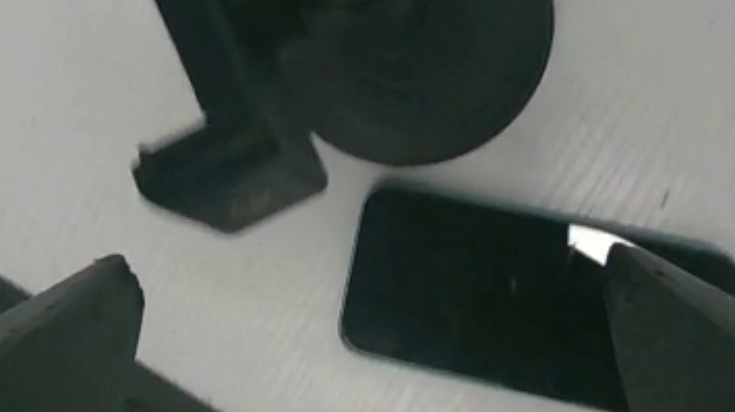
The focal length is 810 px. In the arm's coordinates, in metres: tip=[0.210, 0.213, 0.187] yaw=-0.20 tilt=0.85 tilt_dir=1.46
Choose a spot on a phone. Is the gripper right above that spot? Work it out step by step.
Phone: pixel (466, 288)
Where the gripper would land: (419, 199)
Offset right in the image ≈ 0.018 m
Offset up in the image ≈ -0.035 m
Image right, in the arm's axes = (cos(yaw), sin(yaw)) = (cos(-0.20), sin(-0.20)) = (0.980, -0.199)
Image up, in the arm's axes = (-sin(yaw), cos(yaw)) = (0.199, 0.980)
Move = offset right * image right + offset up * image up = 0.018 * (0.980, -0.199) + (-0.035) * (0.199, 0.980) = (0.011, -0.038) m
New position = tip + move = (0.210, 0.213) + (0.011, -0.038) = (0.221, 0.175) m
Length of the move = sqrt(0.011^2 + (-0.038)^2) = 0.040 m
Lined up (within 0.02 m)? 0.040 >= 0.02, so no
